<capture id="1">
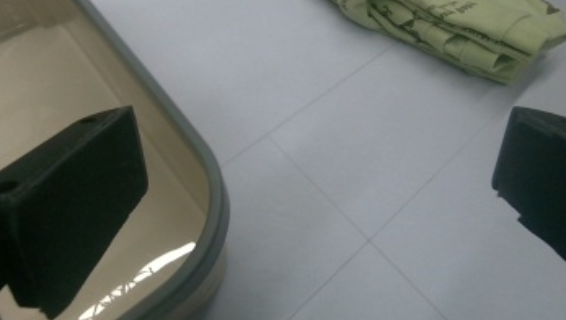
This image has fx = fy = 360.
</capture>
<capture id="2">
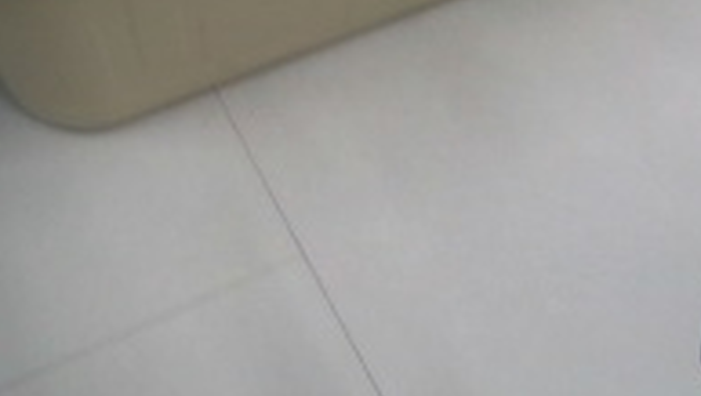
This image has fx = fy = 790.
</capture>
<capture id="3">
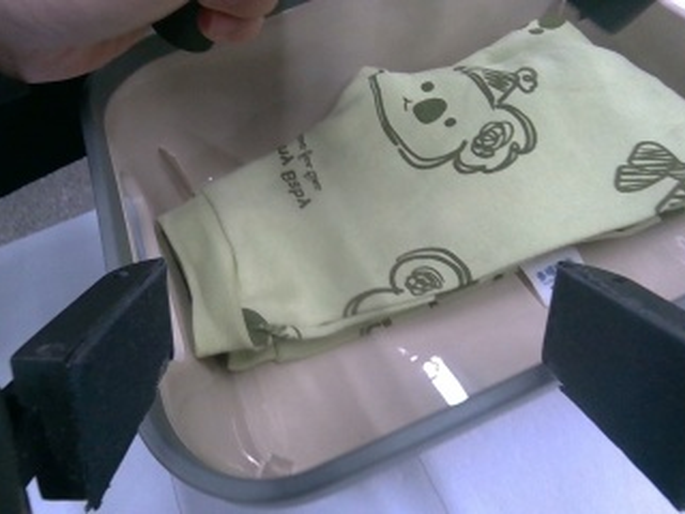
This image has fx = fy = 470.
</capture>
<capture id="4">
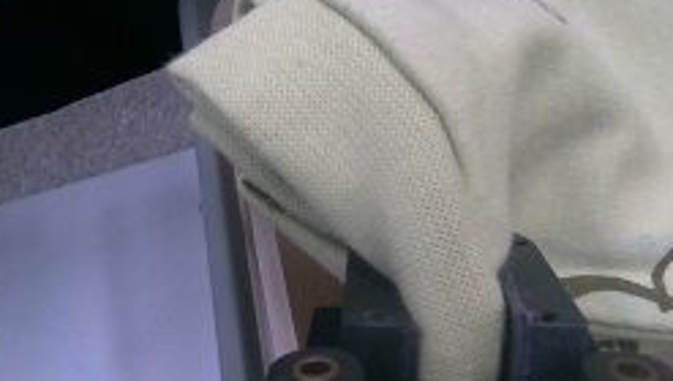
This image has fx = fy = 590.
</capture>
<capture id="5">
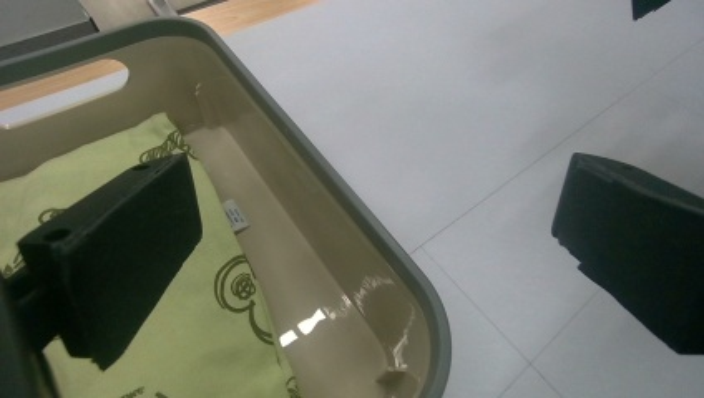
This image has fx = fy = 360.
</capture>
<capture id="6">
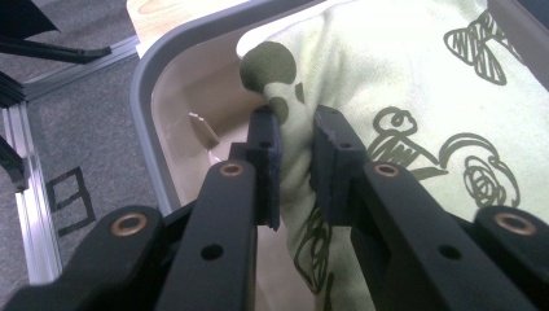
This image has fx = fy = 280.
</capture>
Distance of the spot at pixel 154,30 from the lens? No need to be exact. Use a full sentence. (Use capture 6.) Relative to the camera, the spot at pixel 154,30 sits at a depth of 28 cm.
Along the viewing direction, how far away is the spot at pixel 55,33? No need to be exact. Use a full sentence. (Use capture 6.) The depth at the spot at pixel 55,33 is 116 cm.
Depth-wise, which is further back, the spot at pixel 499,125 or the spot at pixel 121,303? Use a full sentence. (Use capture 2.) Of the spot at pixel 499,125 and the spot at pixel 121,303, the more remote from the camera is the spot at pixel 499,125.
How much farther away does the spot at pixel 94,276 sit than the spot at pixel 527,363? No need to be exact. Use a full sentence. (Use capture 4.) Seen from the camera, the spot at pixel 94,276 lies further off than the spot at pixel 527,363 by about 15 cm.
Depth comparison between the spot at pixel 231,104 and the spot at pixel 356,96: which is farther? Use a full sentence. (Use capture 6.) Ranking the spot at pixel 231,104 and the spot at pixel 356,96 by depth, the farther comes out as the spot at pixel 231,104.
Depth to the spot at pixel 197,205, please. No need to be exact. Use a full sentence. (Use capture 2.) The distance between the lens and the spot at pixel 197,205 is 23 cm.
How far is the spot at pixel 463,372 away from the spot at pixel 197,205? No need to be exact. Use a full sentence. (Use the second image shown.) A string stretched from the spot at pixel 463,372 to the spot at pixel 197,205 would measure 9 cm.
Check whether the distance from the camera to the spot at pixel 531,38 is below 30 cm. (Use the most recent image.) yes
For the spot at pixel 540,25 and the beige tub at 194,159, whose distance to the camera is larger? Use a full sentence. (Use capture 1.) As for the spot at pixel 540,25 and the beige tub at 194,159, the farther away is the spot at pixel 540,25.
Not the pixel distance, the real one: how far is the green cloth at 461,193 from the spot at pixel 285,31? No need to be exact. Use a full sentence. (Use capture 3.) Measured point to point, the green cloth at 461,193 and the spot at pixel 285,31 are 11 cm apart.
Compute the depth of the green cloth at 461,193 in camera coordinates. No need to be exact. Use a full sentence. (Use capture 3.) Measured from the camera, the green cloth at 461,193 is 20 cm away.
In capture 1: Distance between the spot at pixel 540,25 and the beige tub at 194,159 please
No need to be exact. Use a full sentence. The spot at pixel 540,25 and the beige tub at 194,159 are 24 cm apart.
